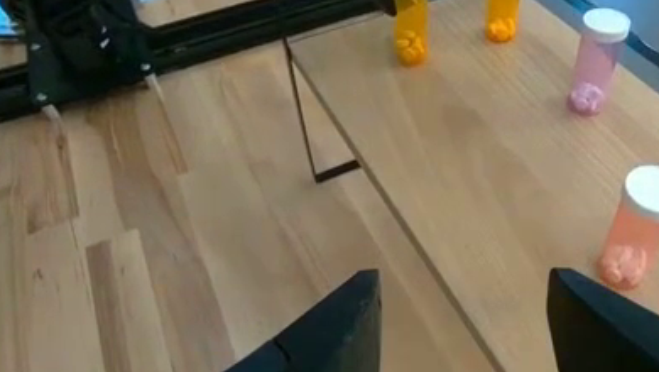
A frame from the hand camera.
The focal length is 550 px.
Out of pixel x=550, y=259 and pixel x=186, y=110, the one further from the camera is pixel x=186, y=110.
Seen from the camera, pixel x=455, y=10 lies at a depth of 424 millimeters.
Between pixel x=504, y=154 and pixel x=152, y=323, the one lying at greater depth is pixel x=152, y=323.
